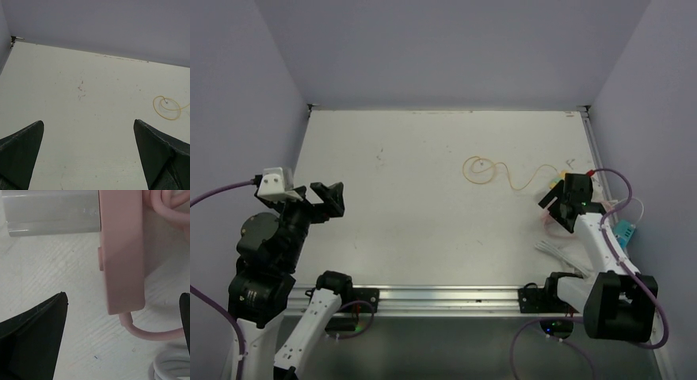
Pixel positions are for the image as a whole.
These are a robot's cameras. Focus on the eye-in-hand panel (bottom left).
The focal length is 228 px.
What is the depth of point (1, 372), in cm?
7.0
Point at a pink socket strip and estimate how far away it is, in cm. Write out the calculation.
Position in the image: (120, 216)
Edge pixels: (101, 222), (142, 221)
Apparent span = √((142 - 101)² + (222 - 221)²) = 41 px
Real span ≈ 2.5 cm
Depth = focal length · real span / apparent span = 228 · 2.5 / 41 = 13.9 cm
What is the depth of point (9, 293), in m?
0.233
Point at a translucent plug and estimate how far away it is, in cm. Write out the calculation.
Position in the image: (48, 210)
Edge pixels: (4, 212), (99, 205)
Apparent span = √((99 - 4)² + (212 - 205)²) = 95 px
Real span ≈ 5.4 cm
Depth = focal length · real span / apparent span = 228 · 5.4 / 95 = 13.0 cm
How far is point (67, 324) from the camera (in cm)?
23.0
